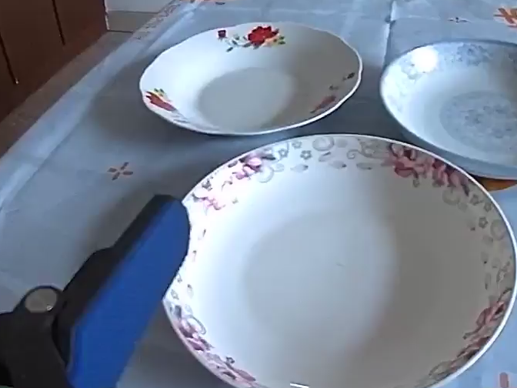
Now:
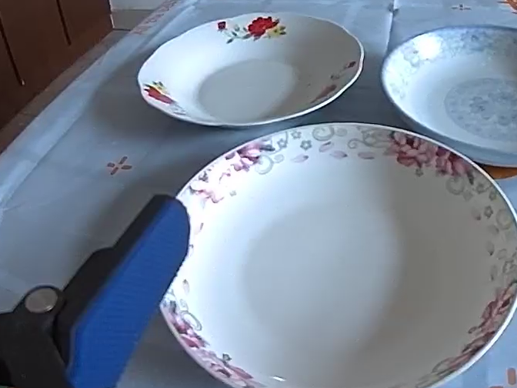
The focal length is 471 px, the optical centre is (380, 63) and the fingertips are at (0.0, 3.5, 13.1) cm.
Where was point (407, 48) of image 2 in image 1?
[404, 61]
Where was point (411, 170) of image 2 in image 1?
[408, 181]
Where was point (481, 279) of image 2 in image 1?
[476, 287]
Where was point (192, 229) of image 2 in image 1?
[194, 234]
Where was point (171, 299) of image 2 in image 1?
[175, 303]
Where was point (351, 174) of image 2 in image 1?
[349, 184]
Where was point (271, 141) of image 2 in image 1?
[272, 150]
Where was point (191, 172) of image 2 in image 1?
[195, 180]
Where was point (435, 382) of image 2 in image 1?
[432, 385]
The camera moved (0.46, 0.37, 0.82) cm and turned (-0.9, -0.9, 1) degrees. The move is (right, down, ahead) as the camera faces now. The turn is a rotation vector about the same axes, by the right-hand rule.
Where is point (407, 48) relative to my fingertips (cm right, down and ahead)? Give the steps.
Same point in image 1: (404, 61)
Lens distortion: small
Corrected for the turn = (404, 61) rotated by (0.9, 0.9, -1) degrees = (411, 53)
Parallax in y = 53 - 48 = 5 px, too small to triangulate
Depth ≈ 37.5 cm
Right of the camera = (x - centre x) × depth / focal length = (407 - 380) × 37.5 / 471 = 2.1 cm
Down from the camera = (y - centre y) × depth / focal length = (48 - 63) × 37.5 / 471 = -1.2 cm
From the fingertips = (right, down, depth) - fingertips = (2.1, -1.2, 37.5) - (0.0, 3.5, 13.1) = (2.1, -4.7, 24.4) cm
Is that point where the fingertips would close? no
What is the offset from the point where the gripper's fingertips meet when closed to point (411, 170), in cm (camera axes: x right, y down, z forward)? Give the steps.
Same point in image 1: (408, 181)
Lens distortion: small
Corrected for the turn = (408, 181) rotated by (0.9, 0.9, -1) degrees = (417, 173)
Parallax in x = 417 - 411 = 6 px, too small to triangulate
Depth ≈ 26.9 cm
Right of the camera = (x - centre x) × depth / focal length = (411 - 380) × 26.9 / 471 = 1.8 cm
Down from the camera = (y - centre y) × depth / focal length = (170 - 63) × 26.9 / 471 = 6.1 cm
From the fingertips = (right, down, depth) - fingertips = (1.8, 6.1, 26.9) - (0.0, 3.5, 13.1) = (1.8, 2.6, 13.8) cm
Is that point where the fingertips would close? no
